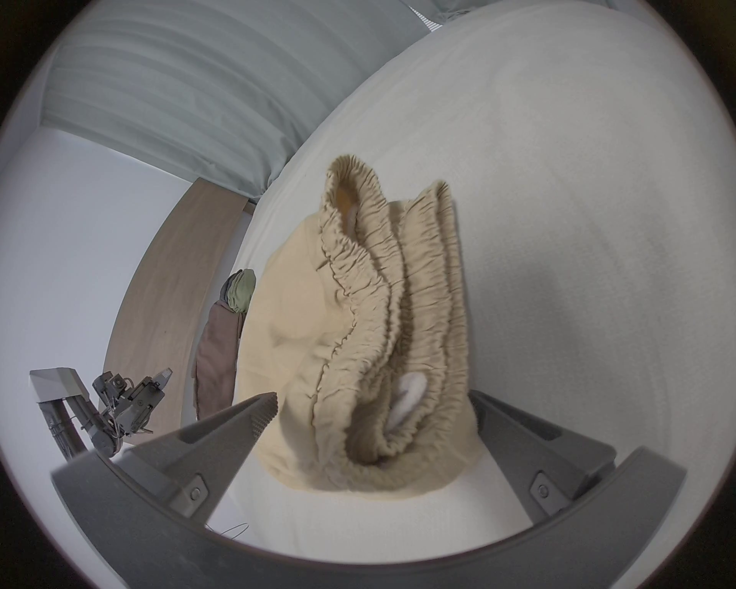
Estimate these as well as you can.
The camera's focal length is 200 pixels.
Distance of point column 304, row 277 from the lens?
Options: 17.3 centimeters | 8.1 centimeters

17.3 centimeters

How far into the scene is point column 248, row 180, counting from the camera?
Options: 106.9 centimeters | 155.7 centimeters

106.9 centimeters

What distance is point column 217, row 388 from the camera at?
Options: 6.7 centimeters | 11.7 centimeters | 35.5 centimeters | 20.4 centimeters

35.5 centimeters

please estimate depth for point column 507, row 185
Options: 4.6 centimeters | 30.0 centimeters | 8.6 centimeters | 16.1 centimeters

8.6 centimeters

